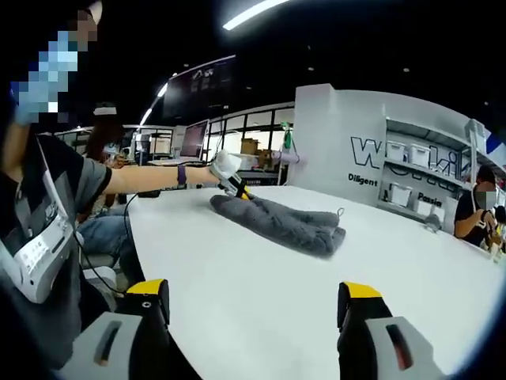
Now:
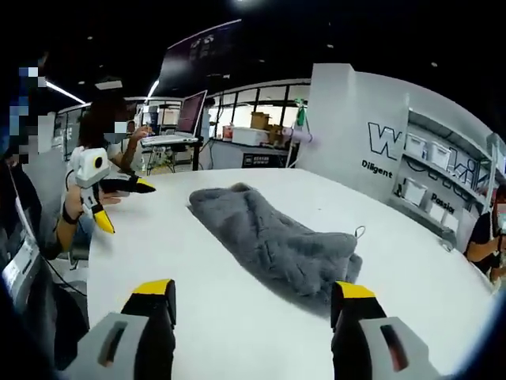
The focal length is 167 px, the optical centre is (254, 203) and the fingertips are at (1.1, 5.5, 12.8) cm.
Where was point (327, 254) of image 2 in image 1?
[316, 223]
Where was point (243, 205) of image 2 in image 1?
[253, 202]
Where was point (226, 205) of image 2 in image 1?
[240, 203]
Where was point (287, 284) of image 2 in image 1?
[293, 236]
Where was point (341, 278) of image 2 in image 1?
[329, 233]
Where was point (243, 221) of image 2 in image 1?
[255, 209]
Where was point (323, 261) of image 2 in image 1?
[314, 227]
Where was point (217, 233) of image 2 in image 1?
[236, 219]
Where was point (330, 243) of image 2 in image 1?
[318, 216]
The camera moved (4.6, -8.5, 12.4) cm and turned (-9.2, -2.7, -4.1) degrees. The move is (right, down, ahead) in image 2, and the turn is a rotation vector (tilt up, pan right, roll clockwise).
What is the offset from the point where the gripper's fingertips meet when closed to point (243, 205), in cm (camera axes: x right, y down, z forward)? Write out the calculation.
Match in image 1: (253, 202)
Lens distortion: small
Without the rotation = (253, 202) rotated by (9.2, 2.7, 4.1) degrees = (262, 175)
Disparity in y = 175 − 205 = -30 px
Pixels from centre = 175 − 203 = -28 px
Depth = (focal length × move down − pixels from centre × move ahead) ÷ disparity = (167 × (-8.5) − (-28) × 12.4) ÷ (-30) = (-1419.5 − (-347.2)) ÷ (-30) = -1072.3 ÷ (-30) = 35.7 cm
Right of the camera ≈ -2.2 cm
Down from the camera ≈ 0.3 cm
Offset = (right, down, depth) − fingertips = (-2.2, 0.3, 35.7) − (1.1, 5.5, 12.8) = (-3.3, -5.2, 22.9) cm
If I closed now, would that point be between the fingertips? no
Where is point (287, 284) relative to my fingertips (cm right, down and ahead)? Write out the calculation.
Match in image 1: (293, 236)
Lens distortion: too large to triangulate
Depth ≈ 21.5 cm
Right of the camera ≈ 4.7 cm
Down from the camera ≈ 11.5 cm
Offset = (right, down, depth) − fingertips = (4.7, 11.5, 21.5) − (1.1, 5.5, 12.8) = (3.6, 6.0, 8.7) cm
If I closed now, would that point be between the fingertips? no
